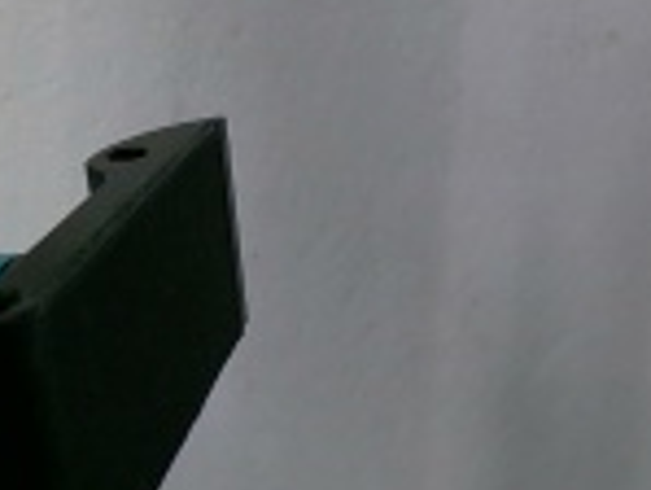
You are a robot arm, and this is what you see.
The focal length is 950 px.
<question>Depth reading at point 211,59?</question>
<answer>20.8 centimeters.</answer>
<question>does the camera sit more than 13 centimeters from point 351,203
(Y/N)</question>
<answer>Y.</answer>
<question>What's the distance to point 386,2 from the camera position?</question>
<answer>19.5 centimeters.</answer>
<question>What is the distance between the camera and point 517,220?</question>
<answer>19.9 centimeters.</answer>
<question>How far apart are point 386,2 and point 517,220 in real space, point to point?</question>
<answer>5.3 centimeters.</answer>
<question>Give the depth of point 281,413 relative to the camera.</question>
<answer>22.4 centimeters.</answer>
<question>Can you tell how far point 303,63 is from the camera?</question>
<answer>20.3 centimeters.</answer>
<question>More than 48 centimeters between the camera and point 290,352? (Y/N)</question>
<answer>N.</answer>
